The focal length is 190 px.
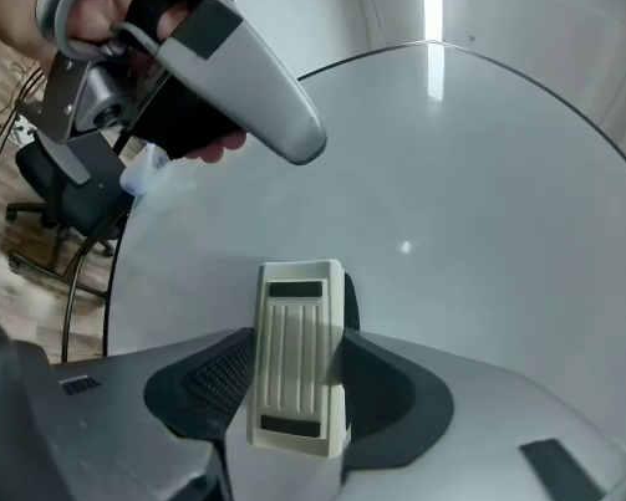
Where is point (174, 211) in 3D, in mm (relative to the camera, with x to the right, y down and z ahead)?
(-231, -61, 266)

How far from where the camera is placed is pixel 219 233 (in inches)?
8.37

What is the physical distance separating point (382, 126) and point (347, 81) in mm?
161

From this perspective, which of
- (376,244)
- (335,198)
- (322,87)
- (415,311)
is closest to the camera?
(415,311)

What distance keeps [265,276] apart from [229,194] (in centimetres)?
17.3

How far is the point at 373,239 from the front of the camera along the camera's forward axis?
0.497 feet

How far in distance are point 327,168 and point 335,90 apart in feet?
0.63

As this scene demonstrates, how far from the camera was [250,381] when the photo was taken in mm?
96

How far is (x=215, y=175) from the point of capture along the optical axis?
0.26 meters

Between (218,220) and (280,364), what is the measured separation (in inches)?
7.51

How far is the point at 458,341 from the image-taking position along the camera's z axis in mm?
107

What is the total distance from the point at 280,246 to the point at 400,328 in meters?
0.12

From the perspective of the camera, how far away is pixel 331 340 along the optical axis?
100 mm

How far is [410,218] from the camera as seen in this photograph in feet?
0.48

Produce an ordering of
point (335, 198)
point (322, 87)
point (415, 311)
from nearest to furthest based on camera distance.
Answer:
point (415, 311) → point (335, 198) → point (322, 87)

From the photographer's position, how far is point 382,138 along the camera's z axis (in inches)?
7.28

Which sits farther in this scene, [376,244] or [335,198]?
[335,198]

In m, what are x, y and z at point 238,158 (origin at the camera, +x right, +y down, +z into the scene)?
(-0.117, -0.143, 0.260)

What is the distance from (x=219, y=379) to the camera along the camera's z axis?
0.07 metres

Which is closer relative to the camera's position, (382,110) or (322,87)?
(382,110)

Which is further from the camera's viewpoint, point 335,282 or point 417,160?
point 417,160

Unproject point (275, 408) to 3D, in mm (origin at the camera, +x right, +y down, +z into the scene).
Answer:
(-20, 89, 89)

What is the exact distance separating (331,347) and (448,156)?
0.660ft
